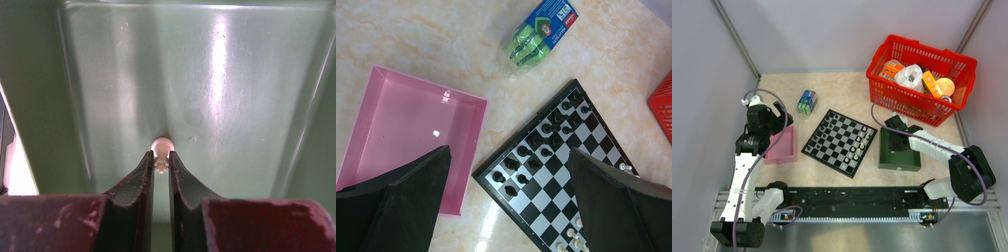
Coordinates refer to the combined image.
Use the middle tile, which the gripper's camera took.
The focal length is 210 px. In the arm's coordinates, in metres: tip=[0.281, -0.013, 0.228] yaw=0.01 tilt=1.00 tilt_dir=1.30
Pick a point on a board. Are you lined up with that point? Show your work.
Board: at (561, 173)
Spot straight below the gripper: (460, 146)
Gap right in the picture ≈ 0.193 m
Gap up in the picture ≈ -0.055 m
Picture right, in the arm's axes = (cos(yaw), sin(yaw)) = (cos(0.01), sin(0.01)) = (1.000, 0.010)
Picture up, in the arm's axes = (-sin(yaw), cos(yaw)) = (-0.010, 1.000)
Move = gap right × picture right + gap up × picture up = 0.193 × (1.000, 0.010) + (-0.055) × (-0.010, 1.000) = (0.194, -0.053) m
New position = tip + move = (0.281, -0.013) + (0.194, -0.053) = (0.475, -0.066) m
Length of the move = √(0.194² + (-0.053)²) = 0.201 m
Lined up (within 0.02 m)? 0.201 ≥ 0.02, so no
